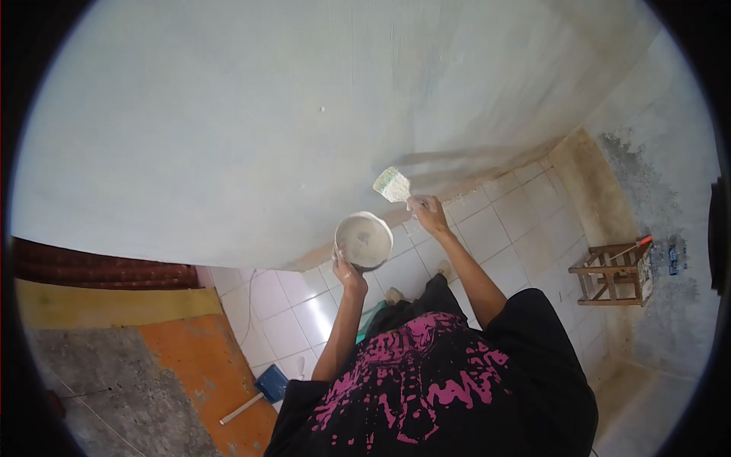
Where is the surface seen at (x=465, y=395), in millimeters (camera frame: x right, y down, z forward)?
(100, 166, 187)

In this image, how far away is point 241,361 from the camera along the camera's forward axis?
128.6cm

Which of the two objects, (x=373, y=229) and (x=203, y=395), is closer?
(x=373, y=229)

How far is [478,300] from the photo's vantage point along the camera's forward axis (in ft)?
1.367

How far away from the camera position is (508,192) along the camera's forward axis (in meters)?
1.332

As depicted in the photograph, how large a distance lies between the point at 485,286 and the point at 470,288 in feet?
0.107

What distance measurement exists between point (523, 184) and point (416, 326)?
1431mm

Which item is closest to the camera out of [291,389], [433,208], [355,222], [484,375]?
[484,375]

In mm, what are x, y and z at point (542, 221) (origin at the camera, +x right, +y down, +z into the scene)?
(1135, -94, 1238)

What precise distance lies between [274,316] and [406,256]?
0.951m

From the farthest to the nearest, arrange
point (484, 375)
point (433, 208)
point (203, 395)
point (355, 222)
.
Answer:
point (203, 395), point (355, 222), point (433, 208), point (484, 375)

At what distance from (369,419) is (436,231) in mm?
398

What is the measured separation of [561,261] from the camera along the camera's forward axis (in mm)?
1203

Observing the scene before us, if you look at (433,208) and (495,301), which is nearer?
(495,301)

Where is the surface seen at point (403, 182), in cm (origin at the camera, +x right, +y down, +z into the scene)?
(7.9, -12.8, 54.4)

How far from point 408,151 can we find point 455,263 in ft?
0.979

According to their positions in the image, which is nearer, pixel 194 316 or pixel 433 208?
pixel 433 208

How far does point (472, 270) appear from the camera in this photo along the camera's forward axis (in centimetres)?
44.1

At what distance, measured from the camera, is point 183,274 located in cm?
126.4

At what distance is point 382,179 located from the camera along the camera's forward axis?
0.549 m

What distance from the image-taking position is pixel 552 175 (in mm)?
1292

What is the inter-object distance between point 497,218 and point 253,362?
74.61 inches

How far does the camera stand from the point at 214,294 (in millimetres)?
1372
